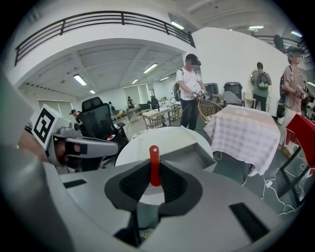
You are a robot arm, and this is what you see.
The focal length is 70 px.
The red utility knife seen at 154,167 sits 0.10 m from the camera.
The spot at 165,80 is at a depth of 4.98 m.
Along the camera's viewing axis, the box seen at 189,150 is 0.27 m out.
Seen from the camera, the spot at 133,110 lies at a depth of 3.88 m.
